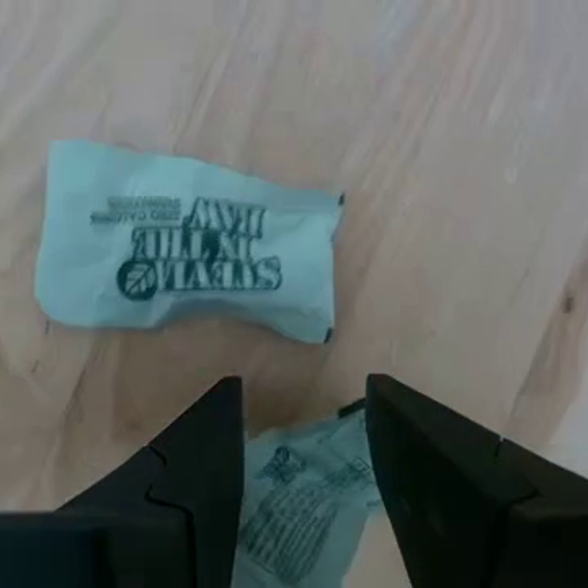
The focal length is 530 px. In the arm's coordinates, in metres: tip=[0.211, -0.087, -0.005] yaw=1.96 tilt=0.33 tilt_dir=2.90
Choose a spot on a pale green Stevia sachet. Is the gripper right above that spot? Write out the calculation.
Pale green Stevia sachet: pixel (288, 500)
Going straight down, the gripper lands at: (291, 382)
Gap right in the image ≈ -0.003 m
Gap up in the image ≈ -0.024 m
Image right, in the arm's axes = (cos(yaw), sin(yaw)) = (cos(1.96), sin(1.96)) = (-0.379, 0.925)
Image up, in the arm's axes = (-sin(yaw), cos(yaw)) = (-0.925, -0.379)
Move = gap right × image right + gap up × image up = -0.003 × (-0.379, 0.925) + (-0.024) × (-0.925, -0.379) = (0.023, 0.006) m
Goal = tip + move = (0.211, -0.087) + (0.023, 0.006) = (0.234, -0.081) m
Length of the move = √(0.023² + 0.006²) = 0.024 m
Lined up (within 0.02 m)? 0.024 ≥ 0.02, so no
